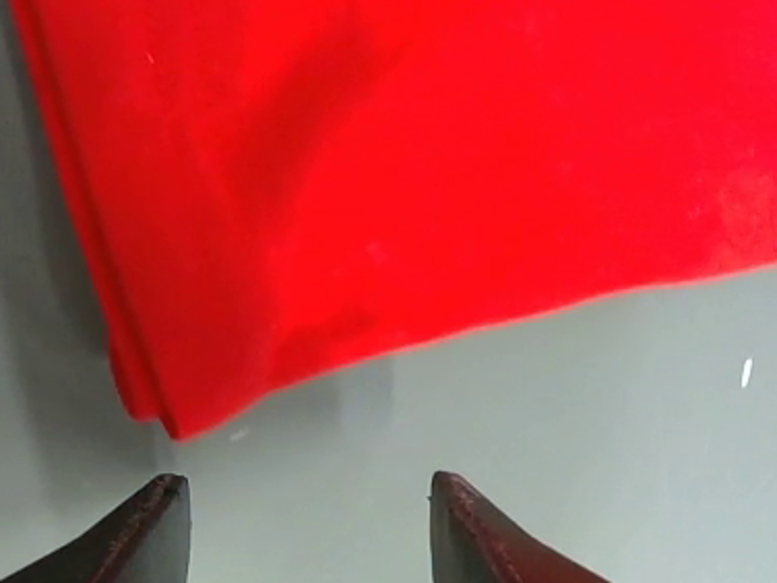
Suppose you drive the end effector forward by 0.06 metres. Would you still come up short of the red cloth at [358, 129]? No
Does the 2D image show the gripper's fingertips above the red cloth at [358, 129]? No
